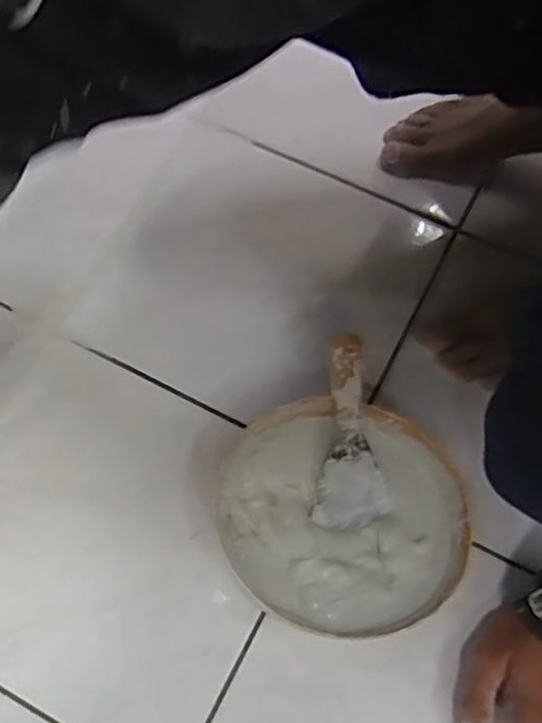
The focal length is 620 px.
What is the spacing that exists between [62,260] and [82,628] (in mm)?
358

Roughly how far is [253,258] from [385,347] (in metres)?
0.162

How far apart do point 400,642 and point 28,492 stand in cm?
33.9

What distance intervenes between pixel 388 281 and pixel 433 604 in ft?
1.079

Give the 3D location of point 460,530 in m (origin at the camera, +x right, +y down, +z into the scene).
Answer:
(0.151, 0.144, 0.521)

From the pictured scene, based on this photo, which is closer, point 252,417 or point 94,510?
point 94,510

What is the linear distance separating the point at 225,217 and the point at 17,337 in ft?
0.818

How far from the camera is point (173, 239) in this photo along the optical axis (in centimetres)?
66.7

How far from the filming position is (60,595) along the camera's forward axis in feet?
1.515

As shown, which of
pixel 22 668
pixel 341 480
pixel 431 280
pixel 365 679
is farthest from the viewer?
pixel 431 280

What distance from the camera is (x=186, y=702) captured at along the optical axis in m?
0.441

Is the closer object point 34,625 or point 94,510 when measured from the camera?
point 34,625

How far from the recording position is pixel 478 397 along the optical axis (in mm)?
618

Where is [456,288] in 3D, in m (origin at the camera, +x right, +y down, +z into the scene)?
(0.170, -0.056, 0.673)

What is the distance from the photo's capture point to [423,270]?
693mm

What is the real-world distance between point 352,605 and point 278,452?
0.145 metres

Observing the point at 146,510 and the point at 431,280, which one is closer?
the point at 146,510

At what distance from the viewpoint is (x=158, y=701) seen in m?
0.438

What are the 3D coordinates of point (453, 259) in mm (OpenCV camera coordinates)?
(171, -85, 695)

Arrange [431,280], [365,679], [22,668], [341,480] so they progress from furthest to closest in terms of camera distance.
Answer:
[431,280] > [341,480] > [365,679] > [22,668]

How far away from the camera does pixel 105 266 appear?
0.633m

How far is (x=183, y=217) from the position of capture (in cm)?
67.5

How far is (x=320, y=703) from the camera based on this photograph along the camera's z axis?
0.461 meters
